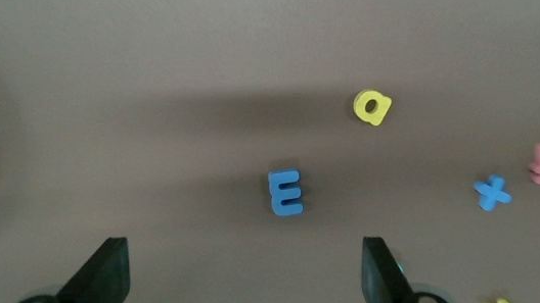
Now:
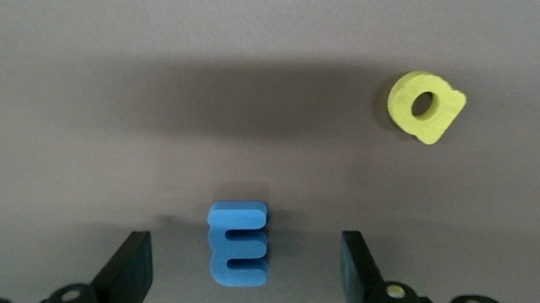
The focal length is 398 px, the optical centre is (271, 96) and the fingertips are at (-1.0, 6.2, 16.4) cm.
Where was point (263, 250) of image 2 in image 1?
[299, 193]
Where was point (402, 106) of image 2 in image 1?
[360, 108]
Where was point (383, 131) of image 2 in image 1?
[352, 121]
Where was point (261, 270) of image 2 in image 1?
[299, 204]
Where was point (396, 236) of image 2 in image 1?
[368, 175]
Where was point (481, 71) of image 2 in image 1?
[398, 85]
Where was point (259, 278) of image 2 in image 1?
[299, 208]
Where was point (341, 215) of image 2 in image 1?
[337, 168]
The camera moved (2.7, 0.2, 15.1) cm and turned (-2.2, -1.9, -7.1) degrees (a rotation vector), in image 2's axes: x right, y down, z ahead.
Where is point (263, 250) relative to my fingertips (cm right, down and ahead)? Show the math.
In image 1: (299, 193)
Lens distortion: small
With the camera's turn undone = (299, 193) rotated by (2.2, 1.9, 7.1) degrees = (301, 181)
Shift in y = 181 - 250 = -69 px
Pixels from centre = 181 - 96 = 85 px
Depth = (focal length * move down - pixels from centre * move ahead) / shift = (398 * 0.2 - 85 * 15.1) / (-69) = (79.6 - 1283.5) / (-69) = -1203.9 / (-69) = 17.4 cm
Right of the camera = (x - centre x) * depth / focal length = (263 - 271) * 17.4 / 398 = -0.3 cm
Down from the camera = (y - centre y) * depth / focal length = (250 - 96) * 17.4 / 398 = 6.7 cm
Offset = (right, down, depth) - fingertips = (-0.3, 6.7, 17.4) - (-1.0, 6.2, 16.4) = (0.7, 0.5, 1.0) cm
Is that point where the fingertips would close? maybe
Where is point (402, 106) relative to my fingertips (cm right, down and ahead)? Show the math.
In image 1: (360, 108)
Lens distortion: small
With the camera's turn undone = (360, 108) rotated by (2.2, 1.9, 7.1) degrees = (373, 105)
Shift in x = 373 - 402 = -29 px
Pixels from centre = 373 - 271 = 102 px
Depth = (focal length * move right - pixels from centre * move ahead) / shift = (398 * 2.7 - 102 * 15.1) / (-29) = (1074.6 - 1540.2) / (-29) = -465.6 / (-29) = 16.1 cm
Right of the camera = (x - centre x) * depth / focal length = (402 - 271) * 16.1 / 398 = 5.3 cm
Down from the camera = (y - centre y) * depth / focal length = (106 - 96) * 16.1 / 398 = 0.4 cm
Offset = (right, down, depth) - fingertips = (5.3, 0.4, 16.1) - (-1.0, 6.2, 16.4) = (6.3, -5.8, -0.3) cm
Is that point where the fingertips would close? no
